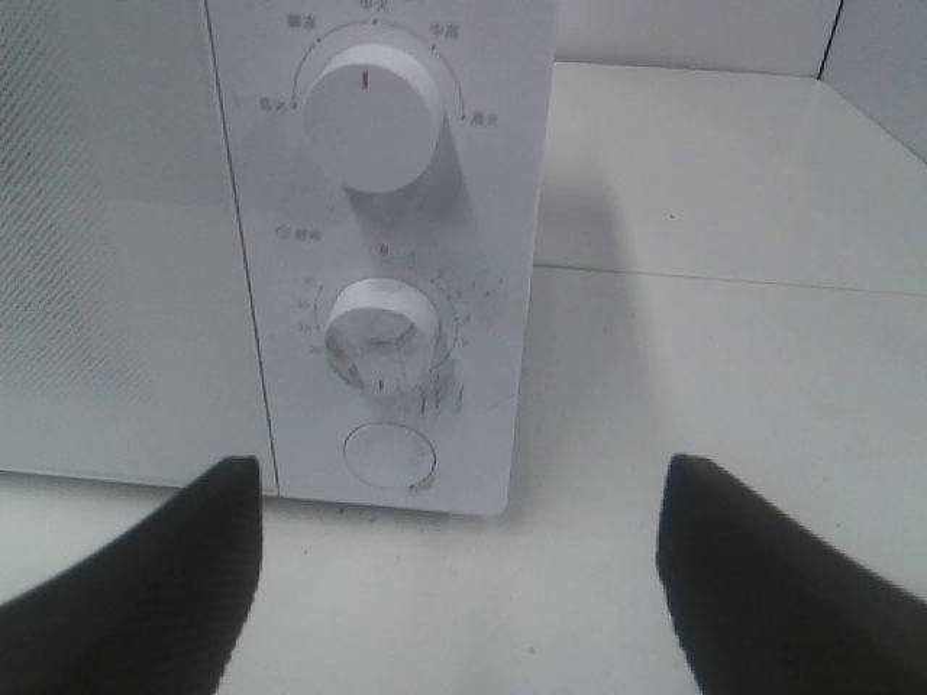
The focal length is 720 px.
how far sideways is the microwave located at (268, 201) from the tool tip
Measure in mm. Left: 58 mm.
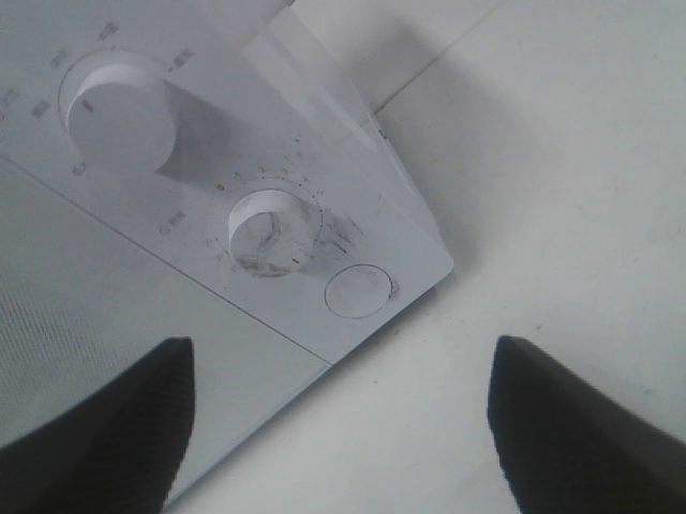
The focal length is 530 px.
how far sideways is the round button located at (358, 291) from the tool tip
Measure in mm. Right: 11 mm.
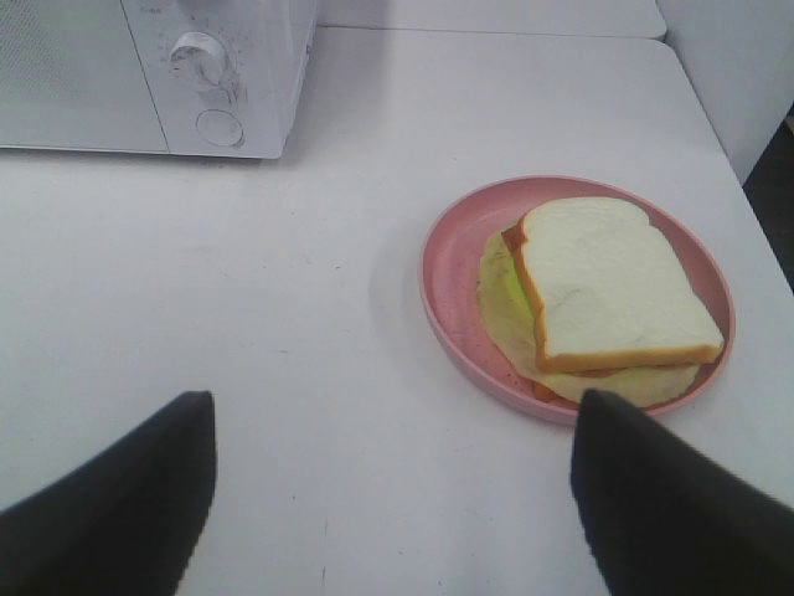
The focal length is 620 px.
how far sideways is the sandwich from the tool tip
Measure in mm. Right: 123 mm.
